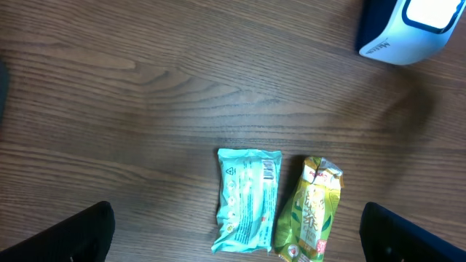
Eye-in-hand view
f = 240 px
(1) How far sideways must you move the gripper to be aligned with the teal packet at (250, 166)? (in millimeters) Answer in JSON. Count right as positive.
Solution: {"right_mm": 19}
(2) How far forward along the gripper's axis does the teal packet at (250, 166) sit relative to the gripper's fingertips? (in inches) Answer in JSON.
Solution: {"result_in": 6.7}
